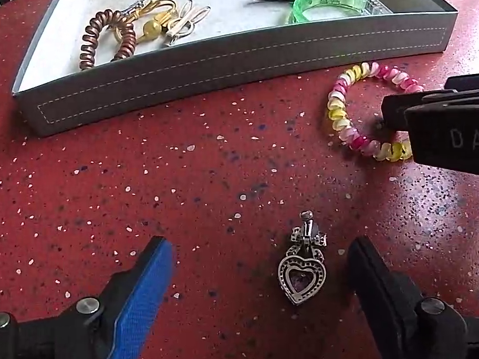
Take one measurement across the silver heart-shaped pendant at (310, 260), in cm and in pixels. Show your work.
Physical size ≈ 1.6 cm
Edges: (286, 251), (325, 267)
Size in pixels = √((325 − 286)² + (267 − 251)²) = 42 px
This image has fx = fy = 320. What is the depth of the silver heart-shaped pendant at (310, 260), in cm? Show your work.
Distance from the camera = focal length × physical size / size in pixels = 320 × 1.6 / 42 = 12.2 cm
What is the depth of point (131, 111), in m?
0.174
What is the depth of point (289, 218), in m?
0.134
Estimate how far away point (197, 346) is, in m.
0.103
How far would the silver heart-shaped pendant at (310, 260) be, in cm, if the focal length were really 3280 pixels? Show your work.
Distance from the camera = focal length × physical size / size in pixels = 3280 × 1.6 / 42 = 125.0 cm
